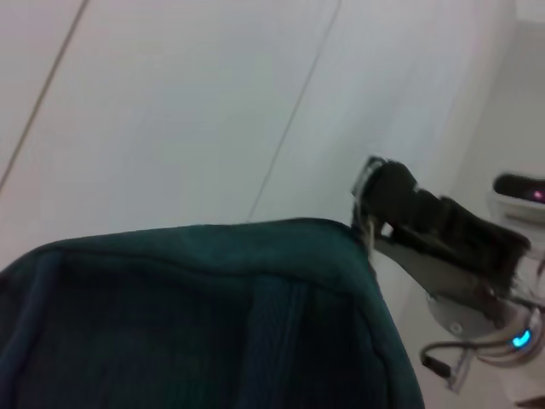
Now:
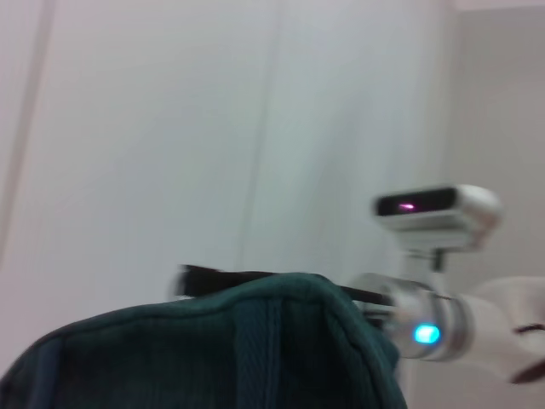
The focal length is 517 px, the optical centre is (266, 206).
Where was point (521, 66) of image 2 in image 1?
out of view
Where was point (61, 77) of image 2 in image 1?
out of view
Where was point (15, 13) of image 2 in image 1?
out of view
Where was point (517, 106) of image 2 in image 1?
out of view
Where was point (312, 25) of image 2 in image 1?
out of view
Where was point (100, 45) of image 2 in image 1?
out of view
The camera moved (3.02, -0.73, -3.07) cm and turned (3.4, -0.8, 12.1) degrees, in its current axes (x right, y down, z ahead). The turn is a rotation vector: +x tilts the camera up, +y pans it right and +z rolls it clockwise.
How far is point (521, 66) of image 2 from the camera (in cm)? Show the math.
In image 1: out of view, so can't triangulate
Depth by eye ≈ 113.9 cm
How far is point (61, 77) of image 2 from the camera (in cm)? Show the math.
In image 1: out of view, so can't triangulate
Depth by eye ≈ 42.8 cm
